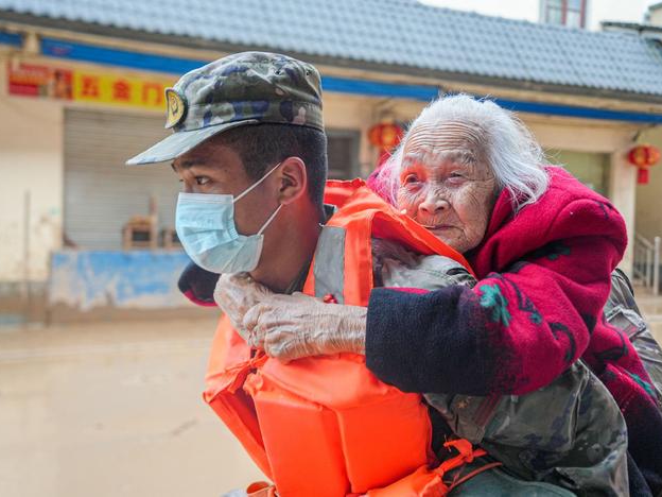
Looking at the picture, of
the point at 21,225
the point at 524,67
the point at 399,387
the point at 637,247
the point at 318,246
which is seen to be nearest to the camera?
the point at 399,387

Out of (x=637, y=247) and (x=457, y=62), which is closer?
(x=457, y=62)

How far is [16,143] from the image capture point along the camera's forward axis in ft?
23.1

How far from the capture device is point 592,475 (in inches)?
42.7

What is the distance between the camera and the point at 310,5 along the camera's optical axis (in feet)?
26.1

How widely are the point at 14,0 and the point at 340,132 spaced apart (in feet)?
13.4

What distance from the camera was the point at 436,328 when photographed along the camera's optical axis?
3.08 ft

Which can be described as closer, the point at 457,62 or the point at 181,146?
the point at 181,146

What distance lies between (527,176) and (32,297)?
23.2 ft

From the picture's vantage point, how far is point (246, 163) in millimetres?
1203

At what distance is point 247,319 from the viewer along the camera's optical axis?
1.19 m

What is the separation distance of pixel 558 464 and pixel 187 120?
36.6 inches

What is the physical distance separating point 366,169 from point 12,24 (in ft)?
14.7

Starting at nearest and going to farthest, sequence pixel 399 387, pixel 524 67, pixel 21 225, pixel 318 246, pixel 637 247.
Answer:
pixel 399 387 < pixel 318 246 < pixel 21 225 < pixel 524 67 < pixel 637 247

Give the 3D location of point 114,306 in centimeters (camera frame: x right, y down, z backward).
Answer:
(-261, 70, -757)

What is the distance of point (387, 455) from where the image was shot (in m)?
1.07

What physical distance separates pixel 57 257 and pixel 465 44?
592cm

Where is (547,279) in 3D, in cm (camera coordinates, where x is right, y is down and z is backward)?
(36, 5, -102)

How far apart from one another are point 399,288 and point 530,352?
232mm

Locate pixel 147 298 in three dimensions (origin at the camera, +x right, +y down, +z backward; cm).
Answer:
(-225, 62, -773)

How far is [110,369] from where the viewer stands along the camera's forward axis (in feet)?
17.9

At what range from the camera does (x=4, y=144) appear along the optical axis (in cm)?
699

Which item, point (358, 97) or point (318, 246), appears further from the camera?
point (358, 97)
